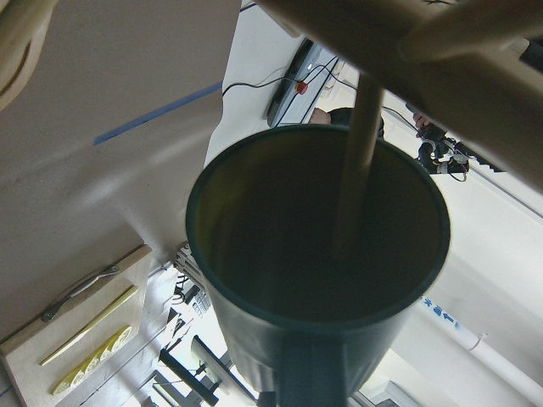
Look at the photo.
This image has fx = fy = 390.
camera range to the spot at pixel 32,333 (millimeters):
502
estimated depth of the spot at pixel 530,54 (millimeters):
792
the spot at pixel 471,46 observed depth (millimeters):
93
